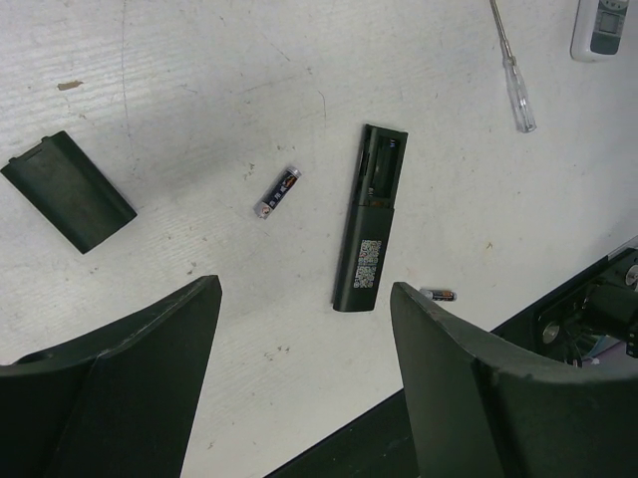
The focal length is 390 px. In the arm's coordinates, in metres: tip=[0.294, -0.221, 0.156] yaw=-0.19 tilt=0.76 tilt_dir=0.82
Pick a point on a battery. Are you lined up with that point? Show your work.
Battery: at (271, 199)
Where the gripper would land if lowered vertically: (221, 219)
Gap right in the image ≈ 0.034 m
Gap up in the image ≈ 0.013 m
Image right, in the arm's axes = (cos(yaw), sin(yaw)) = (cos(-0.19), sin(-0.19)) = (0.982, -0.189)
Image up, in the arm's axes = (-sin(yaw), cos(yaw)) = (0.189, 0.982)
Move = gap right × image right + gap up × image up = 0.034 × (0.982, -0.189) + 0.013 × (0.189, 0.982) = (0.036, 0.006) m
Target = tip + move = (0.294, -0.221) + (0.036, 0.006) = (0.330, -0.215) m
Distance to move = √(0.036² + 0.006²) = 0.036 m
Lined up (within 0.02 m)? 0.036 ≥ 0.02, so no
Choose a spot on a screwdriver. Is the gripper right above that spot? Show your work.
Screwdriver: at (516, 90)
Where the gripper would land if lowered vertically: (221, 219)
Gap right in the image ≈ 0.275 m
Gap up in the image ≈ 0.099 m
Image right, in the arm's axes = (cos(yaw), sin(yaw)) = (cos(-0.19), sin(-0.19)) = (0.982, -0.189)
Image up, in the arm's axes = (-sin(yaw), cos(yaw)) = (0.189, 0.982)
Move = gap right × image right + gap up × image up = 0.275 × (0.982, -0.189) + 0.099 × (0.189, 0.982) = (0.289, 0.045) m
Target = tip + move = (0.294, -0.221) + (0.289, 0.045) = (0.583, -0.176) m
Distance to move = √(0.289² + 0.045²) = 0.292 m
Lined up (within 0.02 m)? 0.292 ≥ 0.02, so no
